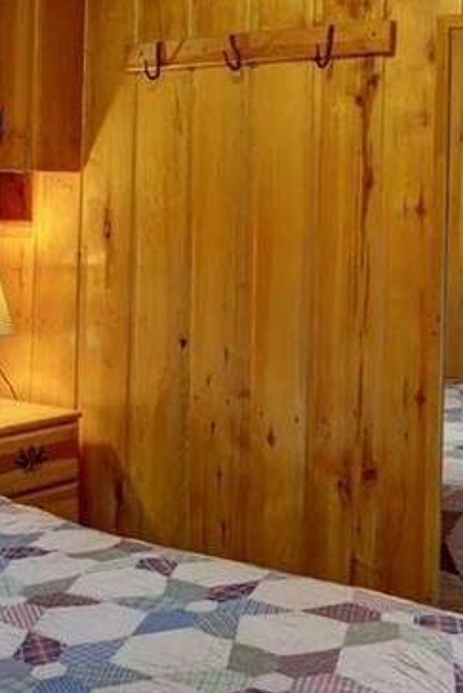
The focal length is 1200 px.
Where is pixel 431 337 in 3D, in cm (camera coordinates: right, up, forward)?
(46, 2, 279)

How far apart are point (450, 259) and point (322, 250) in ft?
1.23

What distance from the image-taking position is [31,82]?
3.44m

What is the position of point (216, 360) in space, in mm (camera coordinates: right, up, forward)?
(-42, -40, 3265)

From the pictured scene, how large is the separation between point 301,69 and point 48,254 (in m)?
1.06

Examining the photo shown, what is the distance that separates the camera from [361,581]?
9.65ft

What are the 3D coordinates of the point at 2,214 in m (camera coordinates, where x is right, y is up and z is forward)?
(-0.71, 0.41, 3.72)

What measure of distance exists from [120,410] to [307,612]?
153 centimetres

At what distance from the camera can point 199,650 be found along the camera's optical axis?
6.15 feet

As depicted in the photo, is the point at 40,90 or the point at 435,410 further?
the point at 40,90

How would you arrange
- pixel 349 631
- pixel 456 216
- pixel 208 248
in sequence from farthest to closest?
pixel 208 248 → pixel 456 216 → pixel 349 631

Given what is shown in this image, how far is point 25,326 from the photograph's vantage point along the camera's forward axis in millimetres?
3734

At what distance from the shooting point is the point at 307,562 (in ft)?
10.0

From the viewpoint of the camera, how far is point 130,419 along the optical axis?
3.48 meters

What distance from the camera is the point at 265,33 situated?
10.1ft

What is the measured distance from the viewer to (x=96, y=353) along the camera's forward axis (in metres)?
3.56

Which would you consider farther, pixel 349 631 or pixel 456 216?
pixel 456 216

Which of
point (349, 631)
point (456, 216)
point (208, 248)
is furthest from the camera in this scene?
point (208, 248)

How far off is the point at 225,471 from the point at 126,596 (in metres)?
1.13

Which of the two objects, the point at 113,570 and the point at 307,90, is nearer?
the point at 113,570

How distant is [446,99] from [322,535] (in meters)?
1.11

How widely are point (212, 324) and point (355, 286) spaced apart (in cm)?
49

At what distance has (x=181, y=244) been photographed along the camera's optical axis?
3.33 m
